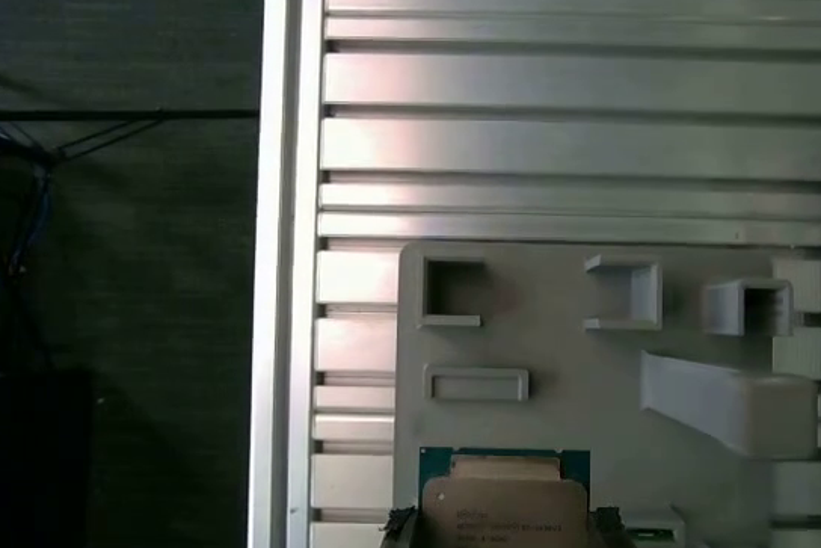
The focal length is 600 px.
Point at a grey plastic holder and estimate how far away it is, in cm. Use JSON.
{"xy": [749, 305], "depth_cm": 33.1}
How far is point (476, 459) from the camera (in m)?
0.17
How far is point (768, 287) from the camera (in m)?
0.31
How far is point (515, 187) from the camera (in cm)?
35.7
